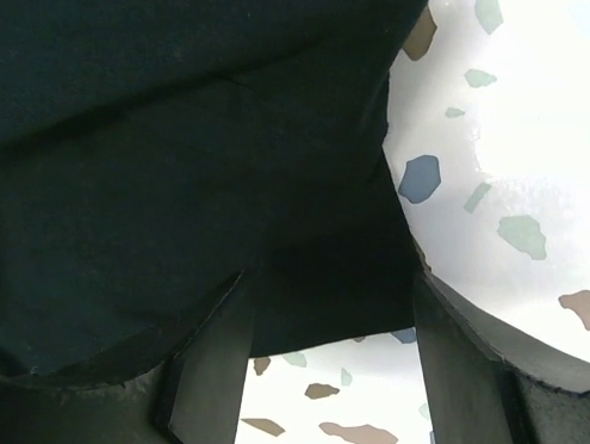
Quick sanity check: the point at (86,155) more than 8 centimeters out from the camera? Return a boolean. True
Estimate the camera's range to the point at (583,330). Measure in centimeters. Maybe 14.9 centimeters.
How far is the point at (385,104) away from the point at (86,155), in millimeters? approx 98 millimeters
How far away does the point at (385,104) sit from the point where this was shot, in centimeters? The point at (385,104) sits about 13.4 centimeters away.
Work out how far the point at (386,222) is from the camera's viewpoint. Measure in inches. 5.8 inches from the camera.
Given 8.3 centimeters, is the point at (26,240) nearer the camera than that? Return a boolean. False
